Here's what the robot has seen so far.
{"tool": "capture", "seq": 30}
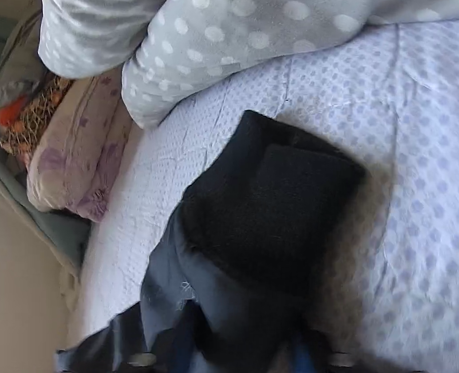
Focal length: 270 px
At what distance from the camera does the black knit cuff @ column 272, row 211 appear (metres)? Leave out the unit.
0.107
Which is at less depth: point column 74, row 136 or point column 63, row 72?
point column 63, row 72
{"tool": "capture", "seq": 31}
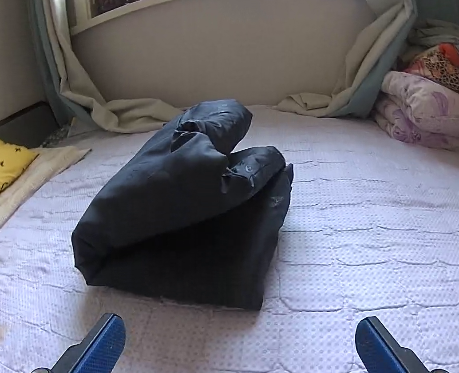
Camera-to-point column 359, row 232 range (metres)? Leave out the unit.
0.352
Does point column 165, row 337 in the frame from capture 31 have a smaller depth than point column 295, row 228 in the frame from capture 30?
No.
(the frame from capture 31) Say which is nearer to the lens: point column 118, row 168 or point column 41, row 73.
point column 118, row 168
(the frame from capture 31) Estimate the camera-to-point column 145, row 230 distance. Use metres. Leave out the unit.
0.269
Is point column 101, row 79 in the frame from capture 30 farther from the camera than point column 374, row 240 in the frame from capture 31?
Yes.
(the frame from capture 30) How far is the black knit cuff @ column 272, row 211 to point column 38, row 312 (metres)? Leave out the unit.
1.028
